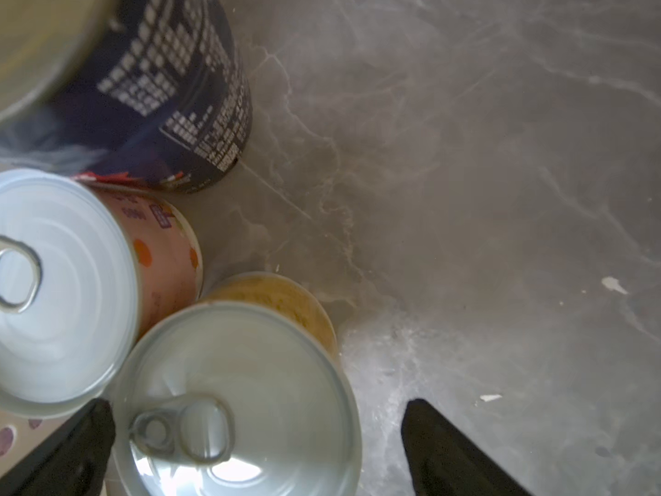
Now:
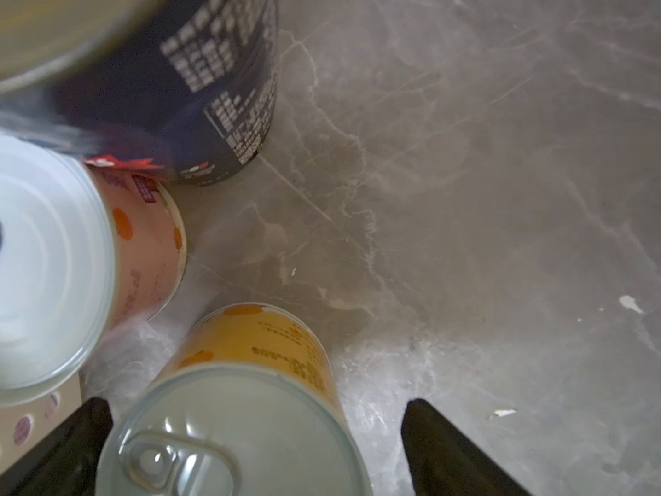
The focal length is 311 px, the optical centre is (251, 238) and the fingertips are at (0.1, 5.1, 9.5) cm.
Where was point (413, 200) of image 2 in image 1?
[388, 194]
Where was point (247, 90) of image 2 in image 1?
[202, 107]
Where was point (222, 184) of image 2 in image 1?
[208, 190]
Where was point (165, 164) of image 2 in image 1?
[141, 176]
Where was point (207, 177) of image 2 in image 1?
[190, 185]
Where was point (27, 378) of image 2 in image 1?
[66, 393]
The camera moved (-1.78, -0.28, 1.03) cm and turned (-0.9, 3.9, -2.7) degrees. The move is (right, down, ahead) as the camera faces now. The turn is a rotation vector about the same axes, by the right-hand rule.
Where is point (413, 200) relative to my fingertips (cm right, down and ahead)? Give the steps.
Match in image 1: (388, 194)
Lens distortion: small
Without the rotation = (388, 194) rotated by (0.9, -3.9, 2.7) degrees = (366, 196)
Shift in x = 366 − 413 = -47 px
Pixels from centre = 366 − 251 = 115 px
Depth = (focal length × move right − pixels from centre × move ahead) / shift = (311 × (-1.78) − 115 × 1.03) / (-47) = (-553.58 − 118.45) / (-47) = -672.03 / (-47) = 14.3 cm
Right of the camera ≈ 7.4 cm
Down from the camera ≈ -1.6 cm
Offset = (right, down, depth) − fingertips = (7.4, -1.6, 14.3) − (0.1, 5.1, 9.5) = (7.3, -6.7, 4.8) cm
Between the fingers? no
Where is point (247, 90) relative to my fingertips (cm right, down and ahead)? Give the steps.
Match in image 1: (202, 107)
Lens distortion: small
Without the rotation = (202, 107) rotated by (0.9, -3.9, 2.7) degrees = (186, 97)
Shift in x = 186 − 247 = -61 px
Pixels from centre = 186 − 251 = -65 px
Depth = (focal length × move right − pixels from centre × move ahead) / shift = (311 × (-1.78) − (-65) × 1.03) / (-61) = (-553.58 − (-66.95)) / (-61) = -486.63 / (-61) = 8.0 cm
Right of the camera ≈ -0.1 cm
Down from the camera ≈ -3.6 cm
Offset = (right, down, depth) − fingertips = (-0.1, -3.6, 8.0) − (0.1, 5.1, 9.5) = (-0.2, -8.7, -1.5) cm
Between the fingers? no
